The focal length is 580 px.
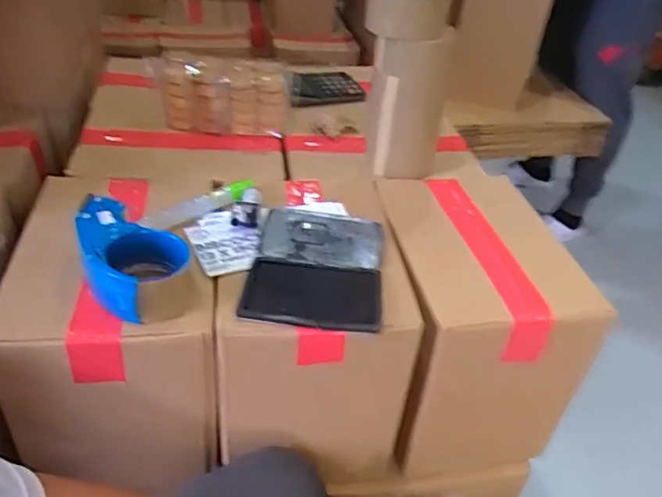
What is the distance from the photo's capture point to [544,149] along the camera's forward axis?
1.524 meters

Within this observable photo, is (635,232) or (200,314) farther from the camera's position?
(635,232)

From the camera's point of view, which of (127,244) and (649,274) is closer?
(127,244)

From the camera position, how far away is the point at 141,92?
0.924 m

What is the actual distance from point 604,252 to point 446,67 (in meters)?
1.272

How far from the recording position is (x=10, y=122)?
804mm

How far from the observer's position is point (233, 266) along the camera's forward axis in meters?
0.615

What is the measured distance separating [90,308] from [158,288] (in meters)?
0.069

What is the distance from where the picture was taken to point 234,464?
2.028 ft

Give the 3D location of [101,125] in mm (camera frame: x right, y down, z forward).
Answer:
(-340, -182, 854)

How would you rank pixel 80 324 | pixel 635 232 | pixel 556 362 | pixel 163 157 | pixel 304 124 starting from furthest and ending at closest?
pixel 635 232, pixel 304 124, pixel 163 157, pixel 556 362, pixel 80 324

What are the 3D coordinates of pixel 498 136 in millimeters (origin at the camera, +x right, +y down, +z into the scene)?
(427, -284, 1466)

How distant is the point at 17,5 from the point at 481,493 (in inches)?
41.28

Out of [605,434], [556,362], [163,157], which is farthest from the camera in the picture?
[605,434]

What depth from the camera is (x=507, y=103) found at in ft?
5.271

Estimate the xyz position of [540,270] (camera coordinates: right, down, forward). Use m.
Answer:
(0.252, 0.027, 0.696)

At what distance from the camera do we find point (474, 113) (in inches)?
55.45

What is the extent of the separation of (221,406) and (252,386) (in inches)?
1.60

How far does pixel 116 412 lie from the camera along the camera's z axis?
597 mm

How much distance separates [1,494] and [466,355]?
442 mm

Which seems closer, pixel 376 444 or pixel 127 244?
pixel 127 244

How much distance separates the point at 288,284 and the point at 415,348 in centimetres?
15.0

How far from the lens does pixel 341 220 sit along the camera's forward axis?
693 millimetres
